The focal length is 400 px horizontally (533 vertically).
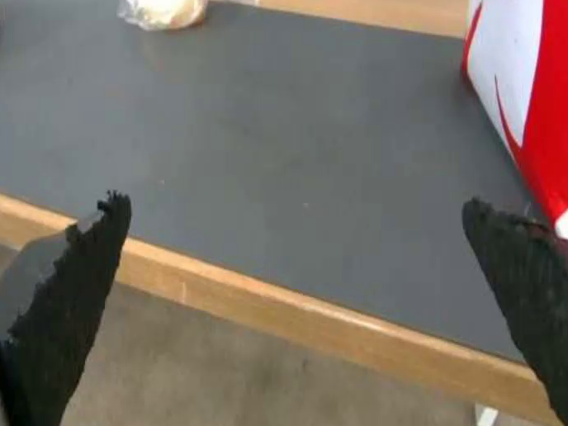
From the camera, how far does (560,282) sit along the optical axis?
9.1 cm

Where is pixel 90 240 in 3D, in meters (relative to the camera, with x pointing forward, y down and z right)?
(0.097, 0.005, -0.048)

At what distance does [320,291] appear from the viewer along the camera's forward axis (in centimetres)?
23.9

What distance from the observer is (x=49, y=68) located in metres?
0.40

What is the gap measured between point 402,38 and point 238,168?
32.2 centimetres

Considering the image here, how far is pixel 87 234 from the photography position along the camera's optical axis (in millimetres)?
97

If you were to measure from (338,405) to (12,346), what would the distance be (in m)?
1.12

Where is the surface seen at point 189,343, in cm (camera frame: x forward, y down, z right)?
(120.7, 29.5, -28.5)

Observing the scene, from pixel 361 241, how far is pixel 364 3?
0.45m

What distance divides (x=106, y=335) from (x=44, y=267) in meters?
1.27

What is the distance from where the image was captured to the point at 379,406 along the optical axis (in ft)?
3.65

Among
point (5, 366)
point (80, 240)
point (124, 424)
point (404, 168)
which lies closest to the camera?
point (5, 366)

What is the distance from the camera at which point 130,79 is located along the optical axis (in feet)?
1.31

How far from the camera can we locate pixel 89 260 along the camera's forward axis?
0.10m

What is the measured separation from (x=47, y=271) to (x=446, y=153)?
33.2cm

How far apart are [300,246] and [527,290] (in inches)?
6.66

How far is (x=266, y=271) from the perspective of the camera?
0.25m

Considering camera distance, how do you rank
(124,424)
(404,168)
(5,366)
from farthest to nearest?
(124,424) → (404,168) → (5,366)

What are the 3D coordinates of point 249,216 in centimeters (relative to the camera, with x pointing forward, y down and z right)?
(27.8, 0.2, -2.4)

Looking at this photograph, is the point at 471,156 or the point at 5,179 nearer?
the point at 5,179

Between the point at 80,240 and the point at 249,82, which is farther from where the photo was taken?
the point at 249,82

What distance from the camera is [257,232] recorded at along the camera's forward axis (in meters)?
0.27

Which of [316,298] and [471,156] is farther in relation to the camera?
[471,156]
